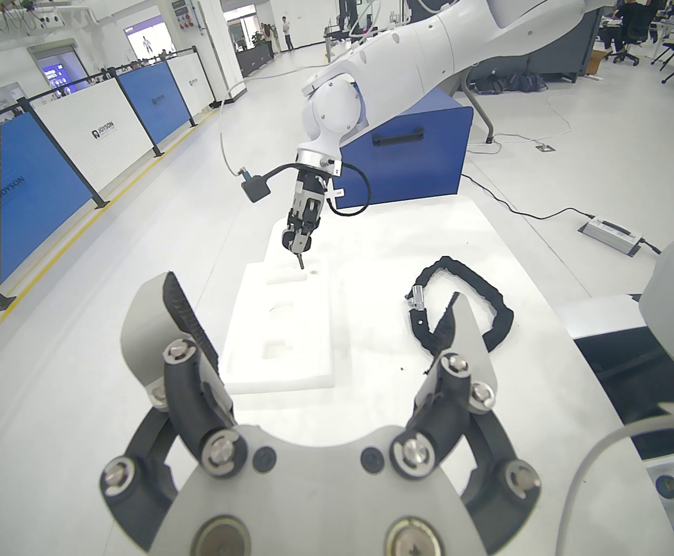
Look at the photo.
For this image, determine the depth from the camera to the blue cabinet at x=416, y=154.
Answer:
The blue cabinet at x=416, y=154 sits about 72.4 cm away.
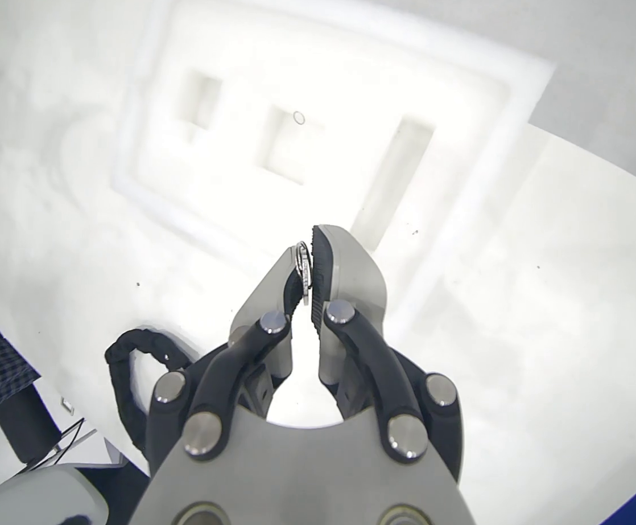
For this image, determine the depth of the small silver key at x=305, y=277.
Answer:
The small silver key at x=305, y=277 sits about 11.3 cm away.
